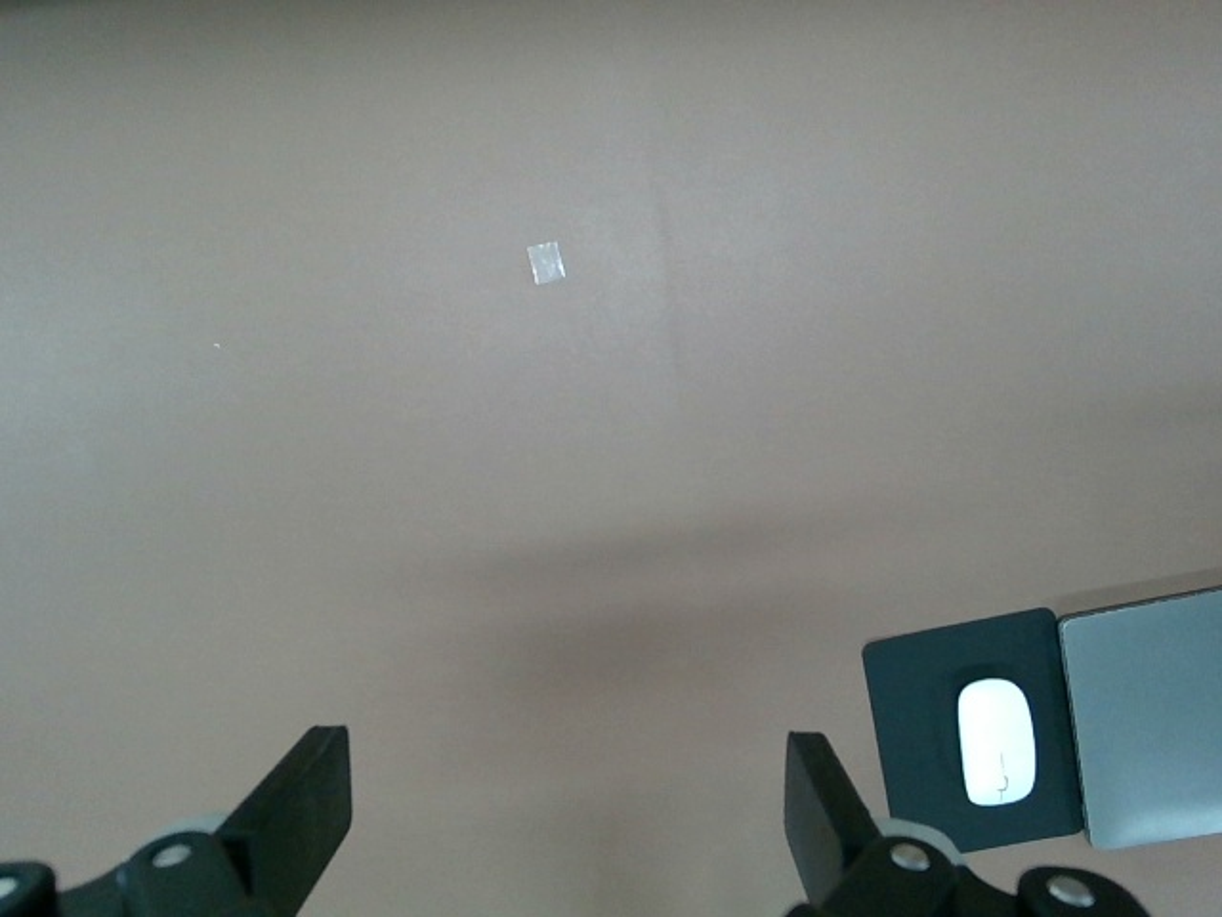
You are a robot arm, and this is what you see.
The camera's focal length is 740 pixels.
Name the side of the white mouse at (995, 715) where the small pale scrap at (545, 256) isn't, left or right.
A: right
B: left
Answer: A: right
In a horizontally flipped copy of this photo, which side would the small pale scrap at (545, 256) be on compared with the white mouse at (995, 715), right or left?
A: left
B: right
Answer: B: right
